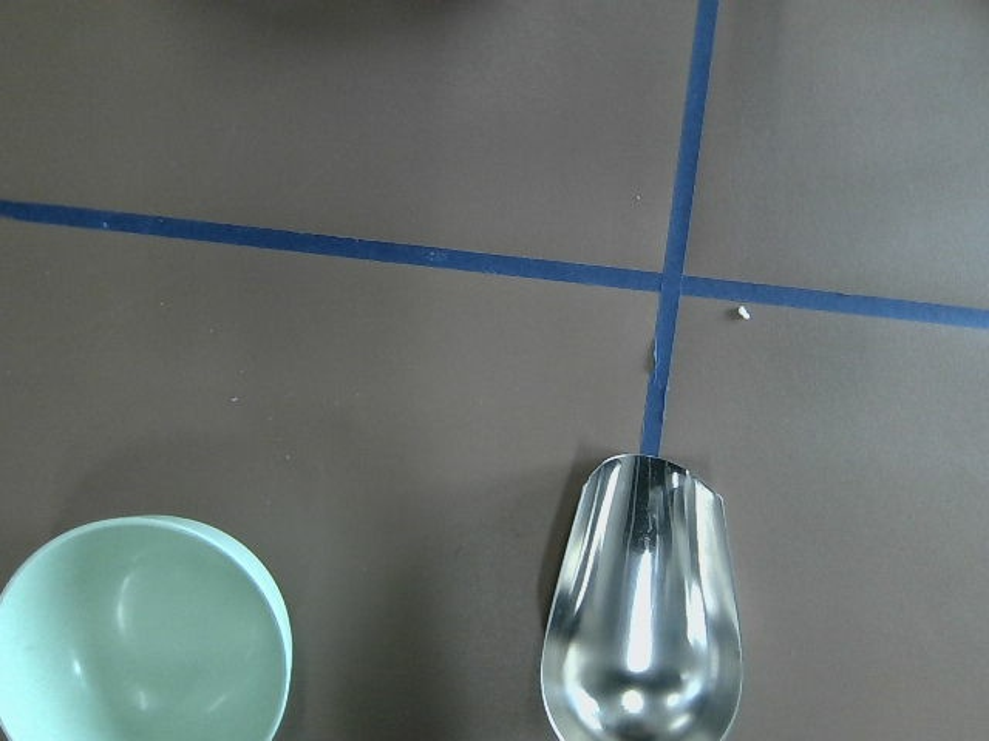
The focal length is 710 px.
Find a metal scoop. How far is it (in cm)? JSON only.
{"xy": [642, 619], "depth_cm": 35.2}
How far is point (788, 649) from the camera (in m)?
0.377
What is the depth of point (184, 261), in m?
0.361
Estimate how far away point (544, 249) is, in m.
0.363
